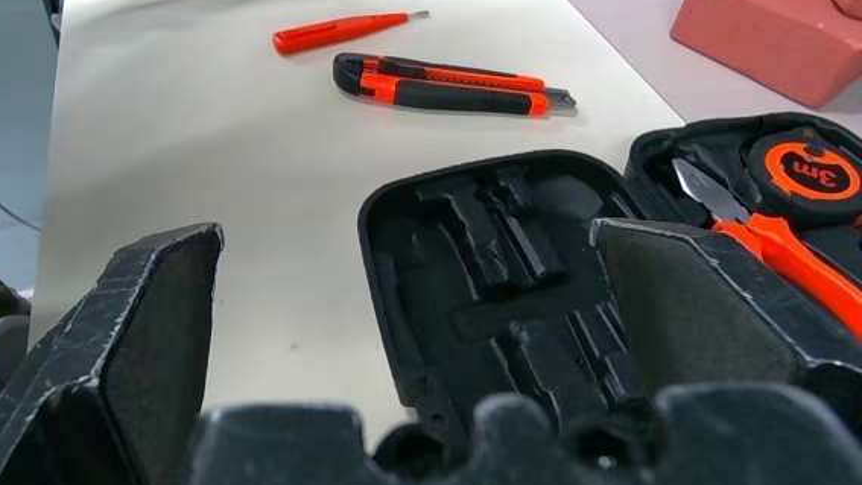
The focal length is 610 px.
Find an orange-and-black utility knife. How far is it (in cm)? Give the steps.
Pixel: (408, 82)
Endpoints: (333, 72), (574, 106)
Apparent span = sqrt((574 - 333)^2 + (106 - 72)^2) = 243 px
Actual span: about 14.6 cm
Depth = focal length * actual span / apparent span = 610 * 14.6 / 243 = 36.7 cm
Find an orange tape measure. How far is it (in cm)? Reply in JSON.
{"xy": [809, 180], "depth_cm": 29.1}
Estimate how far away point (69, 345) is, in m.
0.060
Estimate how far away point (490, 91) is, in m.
0.356
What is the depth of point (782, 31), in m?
0.367
